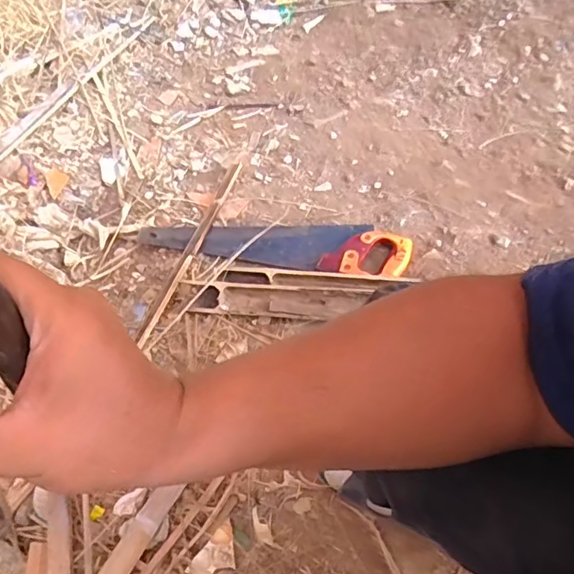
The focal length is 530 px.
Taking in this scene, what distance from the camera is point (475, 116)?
4.500 ft

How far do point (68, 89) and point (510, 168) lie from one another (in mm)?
1124

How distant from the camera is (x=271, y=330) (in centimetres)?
93.9

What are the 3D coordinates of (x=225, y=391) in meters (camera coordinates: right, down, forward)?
(-0.030, 0.051, 0.256)

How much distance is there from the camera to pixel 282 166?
4.007ft

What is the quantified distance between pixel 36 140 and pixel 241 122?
0.504 metres

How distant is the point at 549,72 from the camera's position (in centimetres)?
150.6

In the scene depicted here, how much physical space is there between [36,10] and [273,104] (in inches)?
33.87

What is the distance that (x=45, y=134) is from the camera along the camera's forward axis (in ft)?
4.169

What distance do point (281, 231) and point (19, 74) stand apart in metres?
0.956

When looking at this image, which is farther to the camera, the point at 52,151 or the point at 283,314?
the point at 52,151

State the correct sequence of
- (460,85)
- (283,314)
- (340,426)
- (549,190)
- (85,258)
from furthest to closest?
(460,85), (549,190), (85,258), (283,314), (340,426)

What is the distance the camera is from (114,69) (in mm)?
1507

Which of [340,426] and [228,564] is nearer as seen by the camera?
[340,426]

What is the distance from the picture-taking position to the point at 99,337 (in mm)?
223

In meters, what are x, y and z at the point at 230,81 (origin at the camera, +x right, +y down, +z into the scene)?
(-0.162, -0.573, 1.482)

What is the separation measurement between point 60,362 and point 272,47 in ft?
5.059

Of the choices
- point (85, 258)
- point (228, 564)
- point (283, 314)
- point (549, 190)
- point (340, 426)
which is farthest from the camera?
point (549, 190)

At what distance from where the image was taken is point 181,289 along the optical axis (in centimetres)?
96.4

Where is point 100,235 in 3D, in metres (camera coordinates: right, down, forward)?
(-0.390, -0.107, 1.081)

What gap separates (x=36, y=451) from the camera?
209mm

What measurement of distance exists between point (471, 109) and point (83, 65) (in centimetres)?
105.7

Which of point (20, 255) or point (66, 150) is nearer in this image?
point (20, 255)
